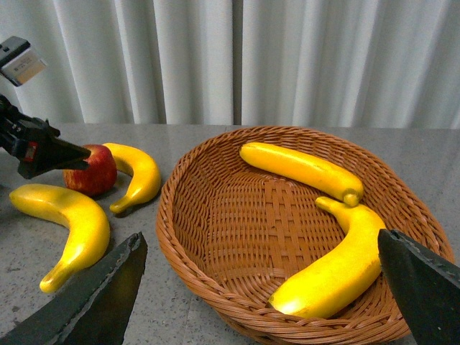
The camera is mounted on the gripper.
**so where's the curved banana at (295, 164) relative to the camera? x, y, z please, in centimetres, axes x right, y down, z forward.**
[8.6, -1.5, 38.0]

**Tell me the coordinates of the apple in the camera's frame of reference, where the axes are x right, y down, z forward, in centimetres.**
[-18.0, 0.7, 37.5]

